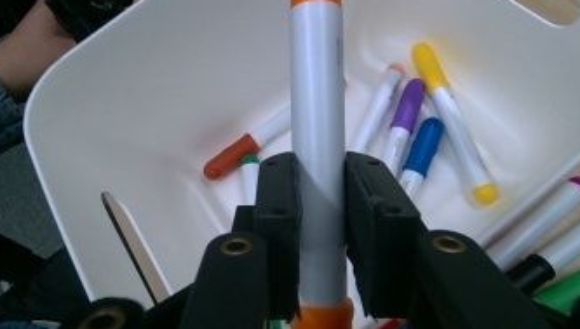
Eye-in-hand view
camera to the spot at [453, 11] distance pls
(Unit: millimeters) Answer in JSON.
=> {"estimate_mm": 255}
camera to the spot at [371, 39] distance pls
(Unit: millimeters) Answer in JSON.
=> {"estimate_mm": 306}
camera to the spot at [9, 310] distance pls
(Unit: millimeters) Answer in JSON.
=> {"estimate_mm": 402}
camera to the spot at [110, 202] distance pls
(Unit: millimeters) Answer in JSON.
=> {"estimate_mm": 195}
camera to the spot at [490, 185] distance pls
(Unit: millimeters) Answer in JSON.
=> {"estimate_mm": 249}
